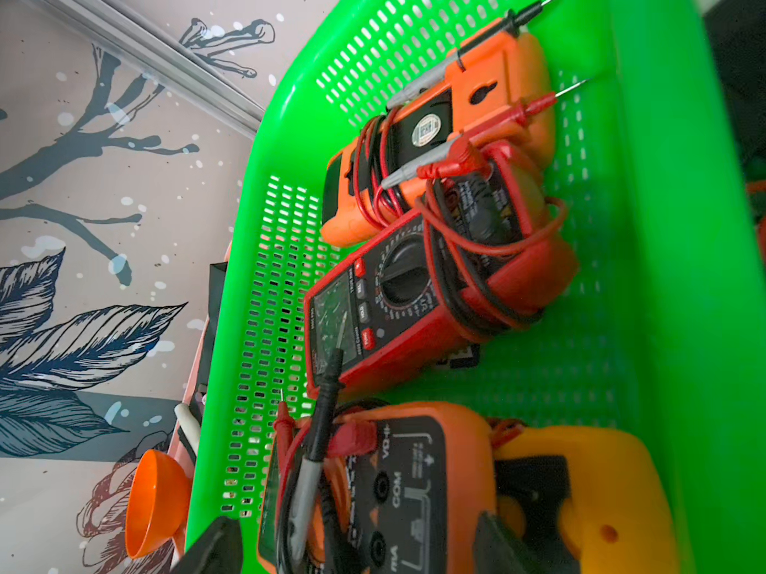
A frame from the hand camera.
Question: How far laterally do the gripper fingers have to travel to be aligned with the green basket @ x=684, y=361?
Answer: 7.2 cm to the right, roughly.

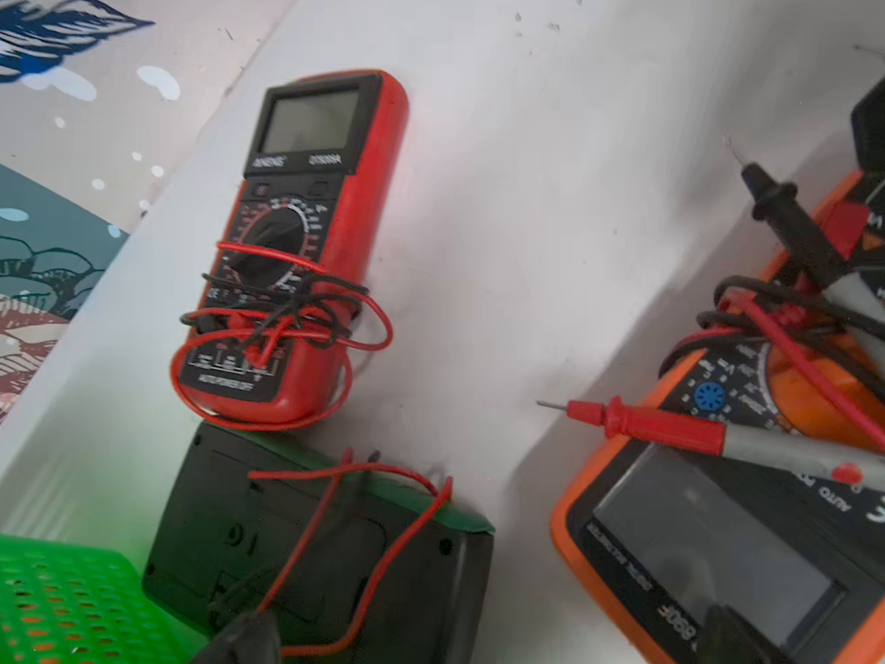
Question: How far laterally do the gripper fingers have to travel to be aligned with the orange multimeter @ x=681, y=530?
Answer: 5.5 cm to the right, roughly.

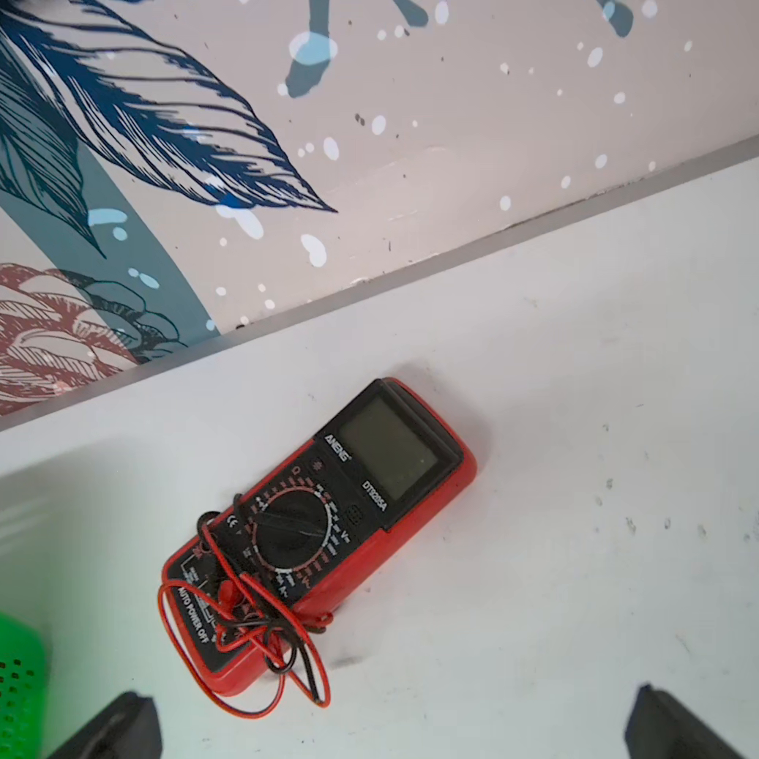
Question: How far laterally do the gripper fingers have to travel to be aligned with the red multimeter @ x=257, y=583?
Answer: 7.2 cm to the left, roughly.

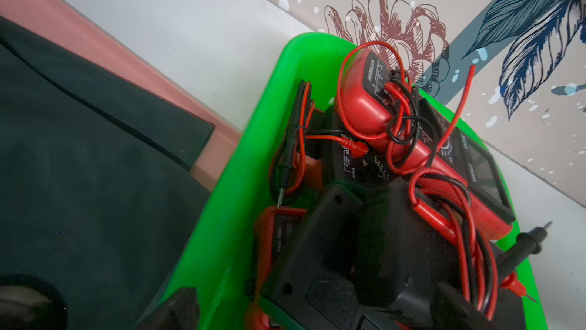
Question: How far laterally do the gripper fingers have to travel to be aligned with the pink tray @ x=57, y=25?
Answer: 22.3 cm to the left, roughly.

